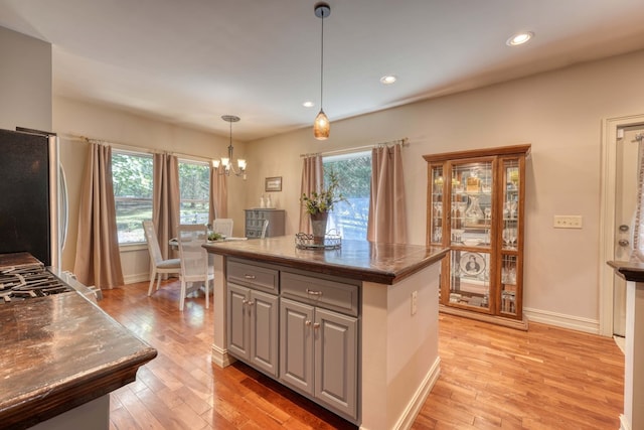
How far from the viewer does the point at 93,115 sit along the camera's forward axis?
4.12 m

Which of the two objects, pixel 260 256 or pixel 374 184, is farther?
pixel 374 184

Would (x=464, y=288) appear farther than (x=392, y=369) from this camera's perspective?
Yes

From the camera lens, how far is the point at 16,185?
1.70 metres

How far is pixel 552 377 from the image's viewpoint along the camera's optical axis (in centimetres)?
210

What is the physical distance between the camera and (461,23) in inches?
88.5

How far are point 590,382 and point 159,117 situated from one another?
5.98 metres

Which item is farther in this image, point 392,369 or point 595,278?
point 595,278

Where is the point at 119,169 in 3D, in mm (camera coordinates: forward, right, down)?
(4480, -3227, -721)

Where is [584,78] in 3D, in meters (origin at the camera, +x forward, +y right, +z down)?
(2.84, 2.64, -1.38)

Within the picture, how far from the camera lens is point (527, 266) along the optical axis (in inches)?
123

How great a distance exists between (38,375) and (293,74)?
10.4 ft

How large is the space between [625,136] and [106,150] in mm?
6285

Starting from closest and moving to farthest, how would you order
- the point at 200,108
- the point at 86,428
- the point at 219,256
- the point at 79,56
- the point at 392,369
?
the point at 86,428 < the point at 392,369 < the point at 219,256 < the point at 79,56 < the point at 200,108

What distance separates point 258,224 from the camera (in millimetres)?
5273

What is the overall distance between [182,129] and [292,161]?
6.77 ft

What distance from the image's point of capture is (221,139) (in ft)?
18.9

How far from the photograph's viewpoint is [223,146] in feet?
19.0

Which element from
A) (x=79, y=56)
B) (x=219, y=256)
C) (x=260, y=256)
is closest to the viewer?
(x=260, y=256)

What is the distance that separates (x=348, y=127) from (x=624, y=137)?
10.4 feet

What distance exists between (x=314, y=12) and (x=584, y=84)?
2.80m

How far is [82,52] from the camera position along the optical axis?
2.72 m

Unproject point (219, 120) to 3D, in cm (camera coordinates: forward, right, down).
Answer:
(475, -172, -160)
